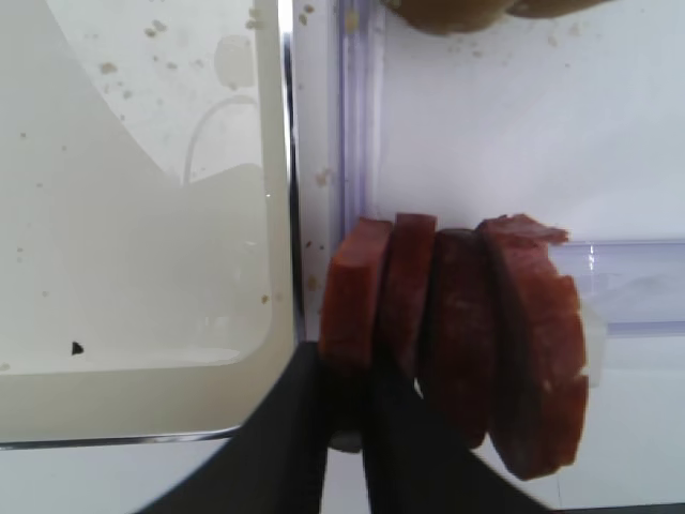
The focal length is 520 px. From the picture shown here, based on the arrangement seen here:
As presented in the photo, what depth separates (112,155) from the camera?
0.503ft

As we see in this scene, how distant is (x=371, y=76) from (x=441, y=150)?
31 mm

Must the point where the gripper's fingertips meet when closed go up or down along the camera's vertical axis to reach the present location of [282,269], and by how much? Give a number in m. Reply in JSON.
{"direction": "up", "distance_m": 0.024}

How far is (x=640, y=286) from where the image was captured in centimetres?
17.9

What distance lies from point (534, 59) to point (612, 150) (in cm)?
3.8

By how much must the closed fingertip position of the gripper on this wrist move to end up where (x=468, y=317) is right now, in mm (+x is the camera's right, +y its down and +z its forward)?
(28, -15, 0)

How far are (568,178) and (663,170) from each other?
1.19 inches

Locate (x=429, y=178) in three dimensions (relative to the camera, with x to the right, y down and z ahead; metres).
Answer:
(0.026, -0.019, 0.162)

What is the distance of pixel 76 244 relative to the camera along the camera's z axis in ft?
0.528

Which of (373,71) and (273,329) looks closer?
(373,71)

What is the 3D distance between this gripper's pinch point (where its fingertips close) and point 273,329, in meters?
0.060

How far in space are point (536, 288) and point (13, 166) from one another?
0.479 ft

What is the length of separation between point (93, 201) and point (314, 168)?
66 mm

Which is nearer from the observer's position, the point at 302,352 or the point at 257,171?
the point at 302,352

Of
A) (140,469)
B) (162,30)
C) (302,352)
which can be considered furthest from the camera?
(140,469)

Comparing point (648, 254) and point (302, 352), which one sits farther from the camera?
point (648, 254)

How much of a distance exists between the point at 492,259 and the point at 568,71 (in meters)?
0.070

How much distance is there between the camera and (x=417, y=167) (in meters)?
0.161

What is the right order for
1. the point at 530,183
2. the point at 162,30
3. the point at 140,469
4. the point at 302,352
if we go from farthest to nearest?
1. the point at 140,469
2. the point at 530,183
3. the point at 162,30
4. the point at 302,352

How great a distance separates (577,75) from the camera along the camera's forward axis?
155mm

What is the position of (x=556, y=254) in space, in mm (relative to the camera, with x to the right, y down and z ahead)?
(69, 4, 173)

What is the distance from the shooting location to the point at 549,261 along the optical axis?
4.62 inches

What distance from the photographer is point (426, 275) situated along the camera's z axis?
0.118m

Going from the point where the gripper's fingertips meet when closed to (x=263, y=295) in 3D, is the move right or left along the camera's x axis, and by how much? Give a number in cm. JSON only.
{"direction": "left", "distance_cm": 2.6}

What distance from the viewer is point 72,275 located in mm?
164

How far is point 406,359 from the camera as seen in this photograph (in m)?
0.114

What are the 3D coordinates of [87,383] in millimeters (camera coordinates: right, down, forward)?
(-85, 47, 173)
